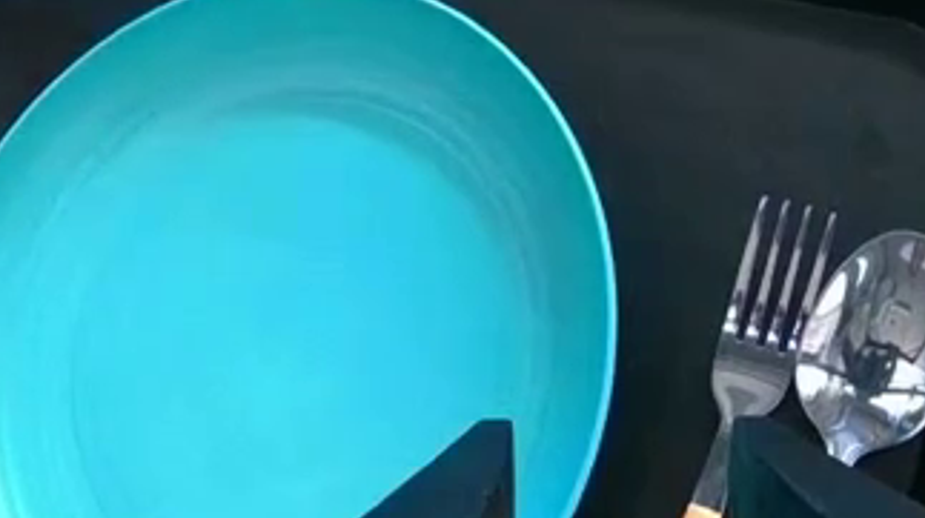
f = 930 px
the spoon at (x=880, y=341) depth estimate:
257 millimeters.
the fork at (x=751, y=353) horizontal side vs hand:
Right.
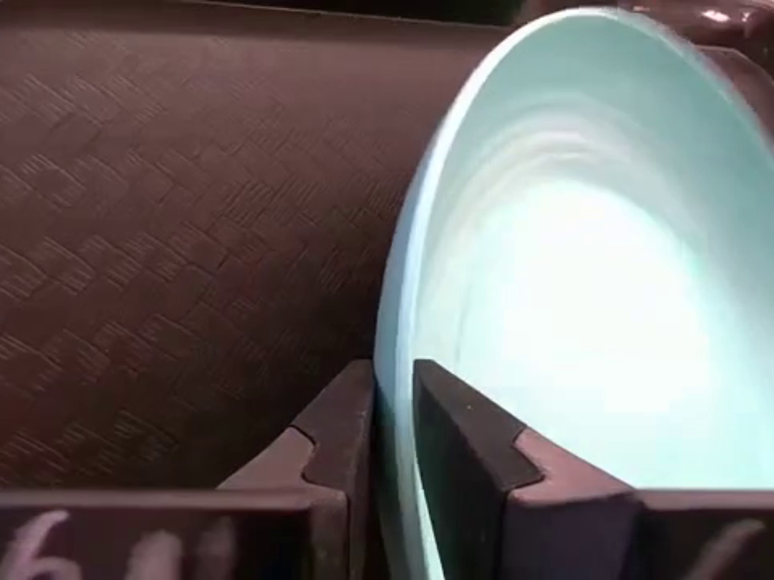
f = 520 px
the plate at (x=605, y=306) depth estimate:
181 millimeters.
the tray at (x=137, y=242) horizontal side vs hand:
Left.
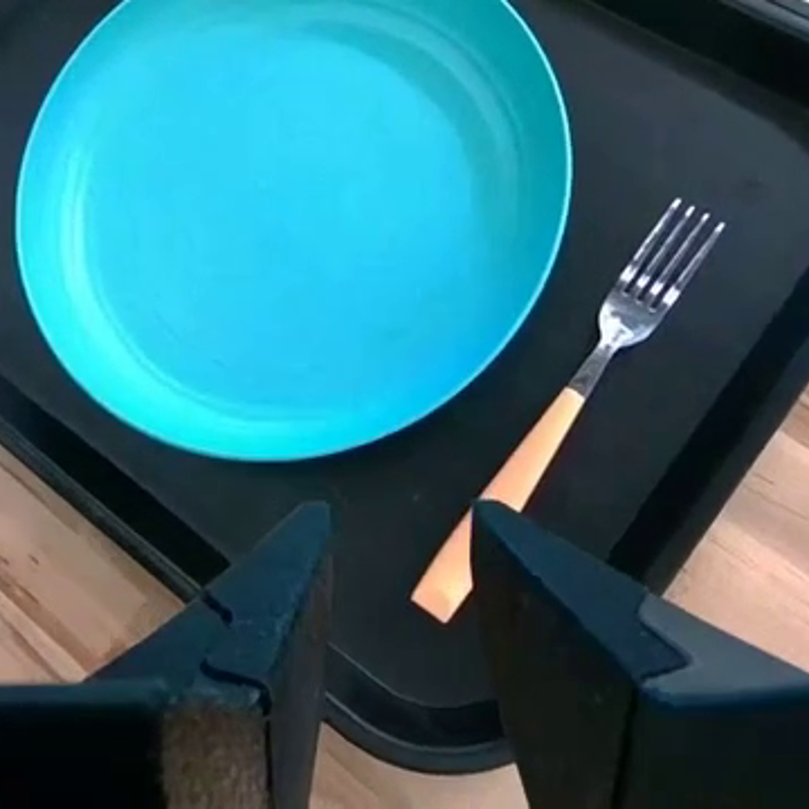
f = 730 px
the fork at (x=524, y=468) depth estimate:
301 millimeters.
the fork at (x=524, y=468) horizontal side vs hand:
Right.
